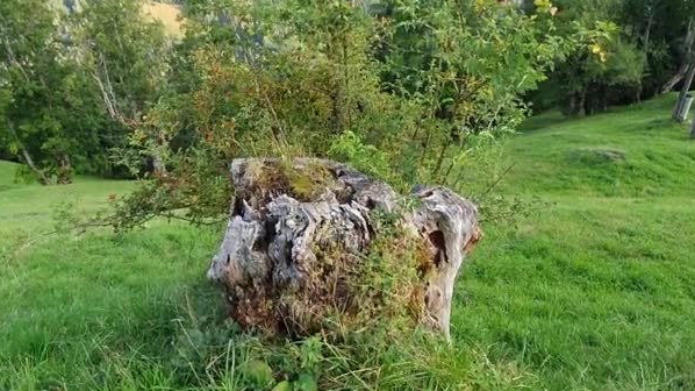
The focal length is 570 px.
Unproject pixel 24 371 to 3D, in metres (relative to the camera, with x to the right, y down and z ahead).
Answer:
(-1.88, 1.02, 3.30)

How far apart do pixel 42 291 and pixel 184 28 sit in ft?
10.8

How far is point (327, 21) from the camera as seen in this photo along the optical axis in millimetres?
4057

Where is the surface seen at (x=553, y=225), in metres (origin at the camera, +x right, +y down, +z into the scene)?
(3.09, 0.44, 8.54)

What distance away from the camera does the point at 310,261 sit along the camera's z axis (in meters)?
2.98

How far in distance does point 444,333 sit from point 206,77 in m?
2.64

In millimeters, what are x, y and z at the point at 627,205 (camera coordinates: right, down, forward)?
(5108, 181, 10417)

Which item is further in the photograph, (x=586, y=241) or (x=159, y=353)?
(x=586, y=241)

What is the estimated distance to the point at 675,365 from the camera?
3954mm

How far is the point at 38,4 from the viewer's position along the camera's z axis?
29846 mm

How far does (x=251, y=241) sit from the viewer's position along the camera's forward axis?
3.13 meters

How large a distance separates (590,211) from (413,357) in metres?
7.68

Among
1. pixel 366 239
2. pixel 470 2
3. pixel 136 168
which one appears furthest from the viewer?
pixel 136 168

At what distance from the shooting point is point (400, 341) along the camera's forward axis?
2.96 m

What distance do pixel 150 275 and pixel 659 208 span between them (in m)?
8.21

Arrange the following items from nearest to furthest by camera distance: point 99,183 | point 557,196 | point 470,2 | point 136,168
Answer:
1. point 470,2
2. point 136,168
3. point 557,196
4. point 99,183

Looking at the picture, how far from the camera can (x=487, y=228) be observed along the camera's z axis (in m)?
7.81

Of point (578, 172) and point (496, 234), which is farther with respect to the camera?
point (578, 172)

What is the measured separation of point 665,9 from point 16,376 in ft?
106

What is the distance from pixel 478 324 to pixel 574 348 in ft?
2.62

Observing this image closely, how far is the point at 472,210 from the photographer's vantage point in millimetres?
3640

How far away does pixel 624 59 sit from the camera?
26.1 meters

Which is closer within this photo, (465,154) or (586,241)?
(465,154)
